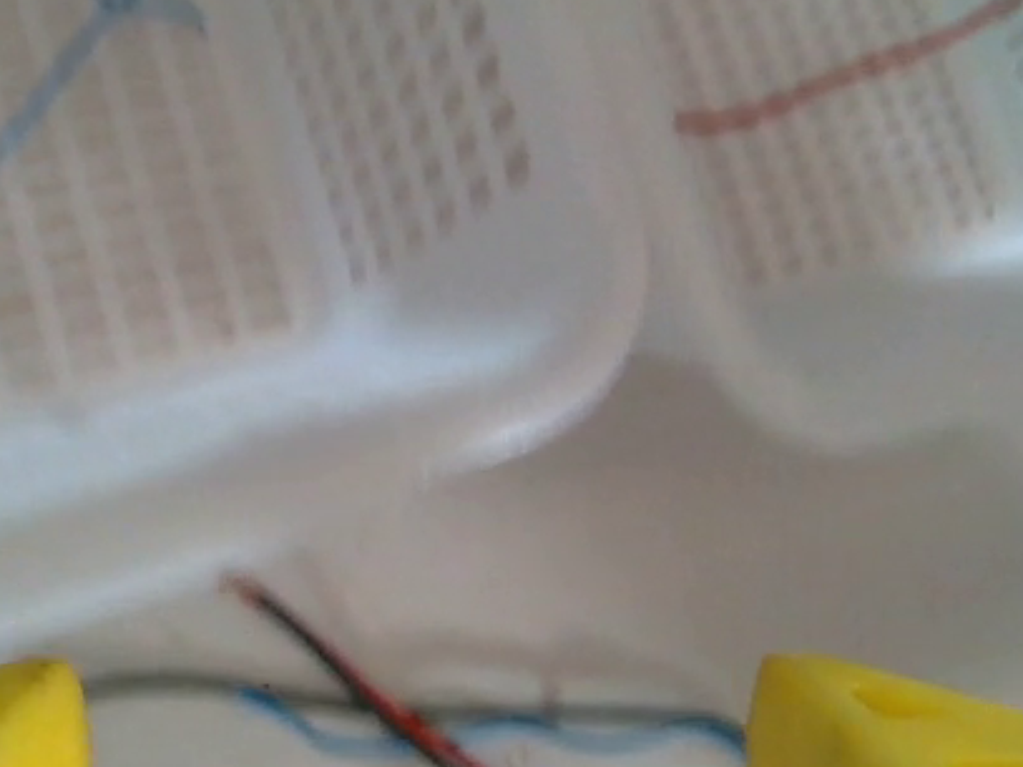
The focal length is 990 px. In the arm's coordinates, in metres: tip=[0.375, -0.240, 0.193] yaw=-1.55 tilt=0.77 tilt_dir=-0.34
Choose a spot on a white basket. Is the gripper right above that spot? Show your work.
White basket: pixel (307, 260)
Where the gripper would land: (198, 648)
Error right in the image ≈ 0.024 m
Error up in the image ≈ 0.103 m
Image right, in the arm's axes = (cos(yaw), sin(yaw)) = (cos(-1.55), sin(-1.55)) = (0.021, -1.000)
Image up, in the arm's axes = (-sin(yaw), cos(yaw)) = (1.000, 0.021)
Move = error right · image right + error up · image up = 0.024 · (0.021, -1.000) + 0.103 · (1.000, 0.021) = (0.104, -0.022) m
Target = tip + move = (0.375, -0.240) + (0.104, -0.022) = (0.479, -0.262) m
Distance to move = √(0.104² + (-0.022)²) = 0.106 m
Lined up (within 0.02 m)? 0.106 ≥ 0.02, so no
